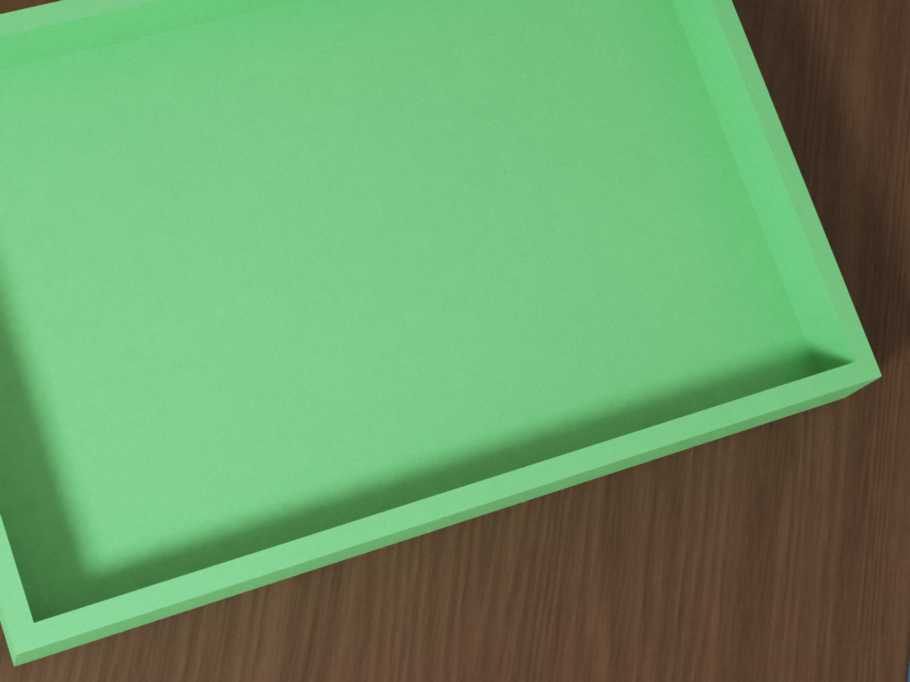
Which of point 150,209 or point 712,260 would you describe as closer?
point 150,209

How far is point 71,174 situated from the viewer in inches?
25.45

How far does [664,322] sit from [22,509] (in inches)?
8.82

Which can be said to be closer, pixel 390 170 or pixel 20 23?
pixel 20 23

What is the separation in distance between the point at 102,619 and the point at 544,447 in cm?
16.0

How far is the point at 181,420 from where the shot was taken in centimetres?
63.3

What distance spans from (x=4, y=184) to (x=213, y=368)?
0.295 ft

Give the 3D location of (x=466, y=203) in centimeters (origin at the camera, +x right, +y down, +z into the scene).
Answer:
(0.4, -4.7, 67.6)

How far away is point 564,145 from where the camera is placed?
69.0cm

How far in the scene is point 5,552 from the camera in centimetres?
58.2

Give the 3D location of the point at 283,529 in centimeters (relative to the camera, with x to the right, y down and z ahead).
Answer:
(-5.4, 6.0, 63.1)

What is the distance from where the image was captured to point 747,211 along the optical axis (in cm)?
70.0

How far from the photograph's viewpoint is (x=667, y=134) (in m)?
0.701

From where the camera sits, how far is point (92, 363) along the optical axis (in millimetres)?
631

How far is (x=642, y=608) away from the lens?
65.6cm

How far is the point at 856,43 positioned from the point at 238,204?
0.242 meters

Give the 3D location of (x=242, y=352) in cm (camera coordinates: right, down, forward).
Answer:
(-6.9, 0.4, 64.4)

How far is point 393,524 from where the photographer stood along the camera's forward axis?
0.612 metres

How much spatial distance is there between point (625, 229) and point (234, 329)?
141 millimetres

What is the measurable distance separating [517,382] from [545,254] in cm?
4.7
